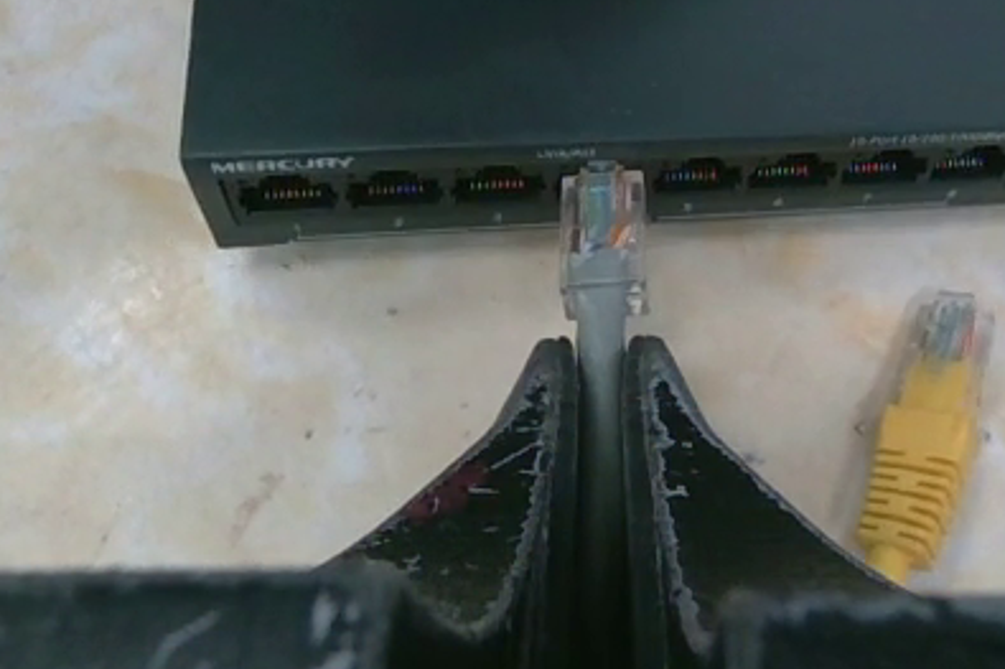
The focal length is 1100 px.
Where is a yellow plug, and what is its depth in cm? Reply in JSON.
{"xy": [929, 420], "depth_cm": 16.2}
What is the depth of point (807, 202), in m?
0.170
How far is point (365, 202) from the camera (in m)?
0.155
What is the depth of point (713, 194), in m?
0.166
